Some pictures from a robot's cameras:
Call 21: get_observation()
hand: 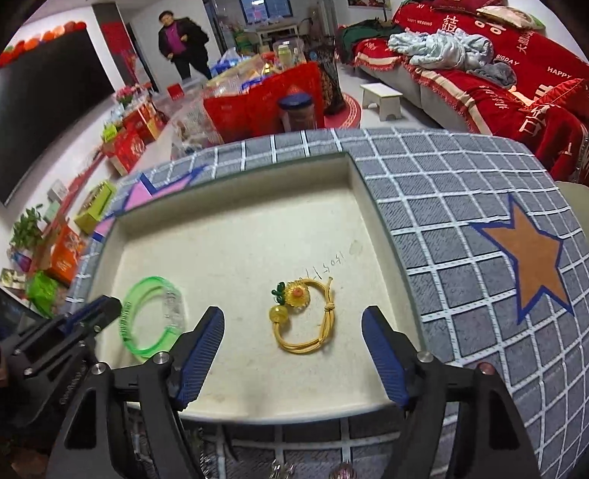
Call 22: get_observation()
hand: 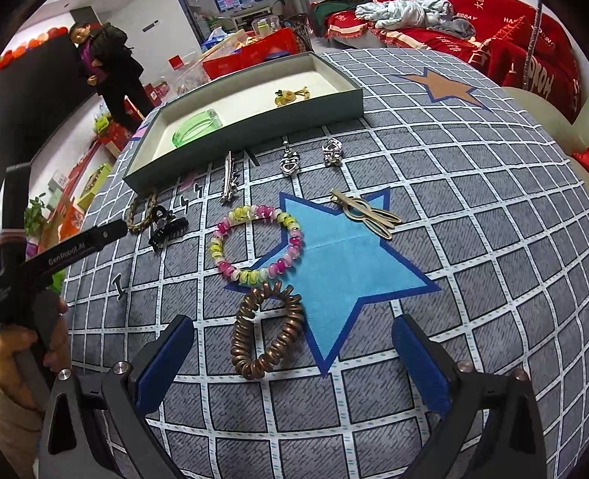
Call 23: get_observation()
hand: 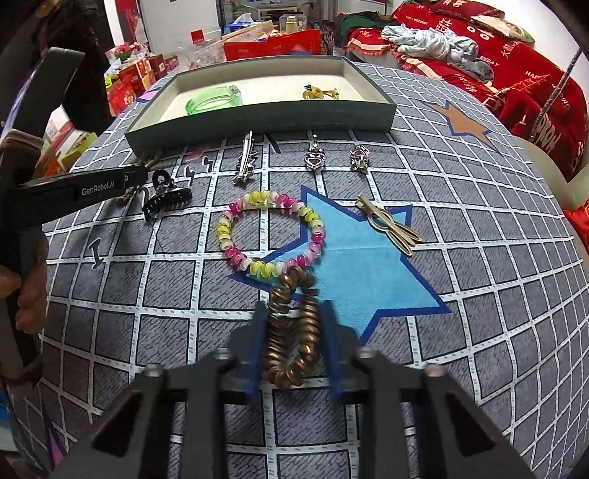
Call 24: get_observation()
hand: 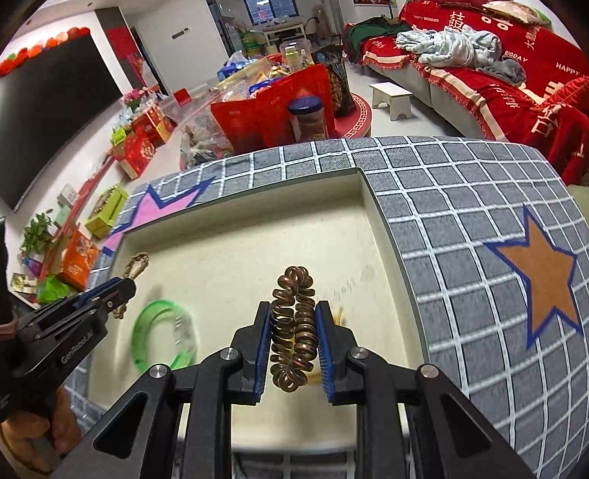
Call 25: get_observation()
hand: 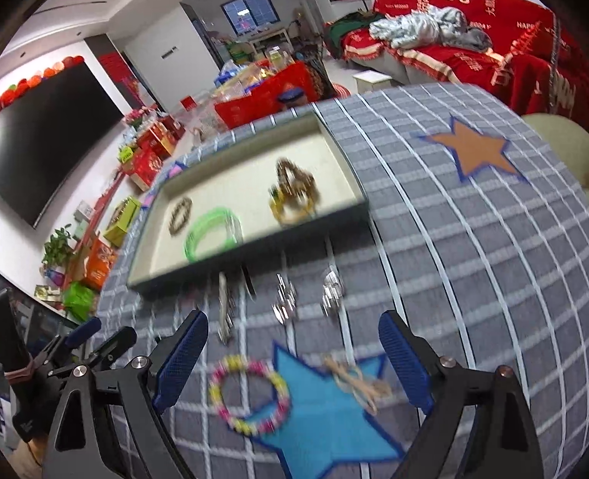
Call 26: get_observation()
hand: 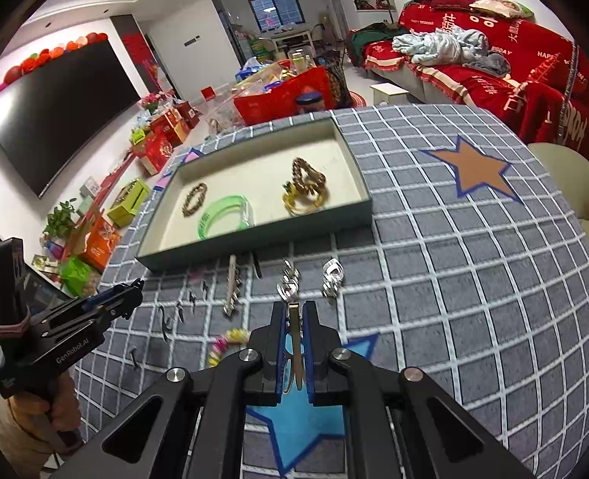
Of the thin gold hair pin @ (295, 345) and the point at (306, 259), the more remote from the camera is the point at (306, 259).
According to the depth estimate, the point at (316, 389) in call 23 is 105 mm from the camera.
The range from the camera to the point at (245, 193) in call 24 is 221 mm.
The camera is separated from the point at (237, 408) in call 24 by 135 mm.
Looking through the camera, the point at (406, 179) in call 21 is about 228 mm away.
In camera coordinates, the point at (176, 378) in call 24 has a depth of 63 mm.
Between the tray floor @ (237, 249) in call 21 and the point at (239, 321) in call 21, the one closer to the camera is the point at (239, 321) in call 21.
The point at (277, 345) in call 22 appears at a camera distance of 116 mm.
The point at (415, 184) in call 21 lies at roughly 221 mm from the camera.
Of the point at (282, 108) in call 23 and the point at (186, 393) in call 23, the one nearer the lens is the point at (186, 393) in call 23.
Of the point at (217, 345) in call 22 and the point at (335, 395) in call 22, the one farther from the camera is the point at (217, 345) in call 22.
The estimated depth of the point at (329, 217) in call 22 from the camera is 169 mm.
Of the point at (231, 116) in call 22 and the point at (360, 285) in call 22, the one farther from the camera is the point at (231, 116) in call 22.
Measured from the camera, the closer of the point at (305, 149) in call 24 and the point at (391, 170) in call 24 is the point at (391, 170) in call 24.
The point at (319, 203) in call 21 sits 222 mm from the camera.
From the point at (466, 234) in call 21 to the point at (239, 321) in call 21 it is 211 mm.
